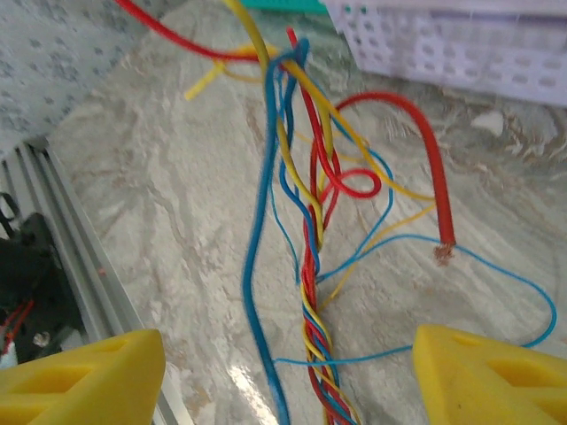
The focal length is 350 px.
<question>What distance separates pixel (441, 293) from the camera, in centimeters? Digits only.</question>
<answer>20.4</answer>
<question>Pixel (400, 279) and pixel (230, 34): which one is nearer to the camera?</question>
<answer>pixel (400, 279)</answer>
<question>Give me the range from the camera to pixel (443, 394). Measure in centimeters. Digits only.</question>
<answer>7.9</answer>
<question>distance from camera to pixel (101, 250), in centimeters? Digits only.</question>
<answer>35.8</answer>
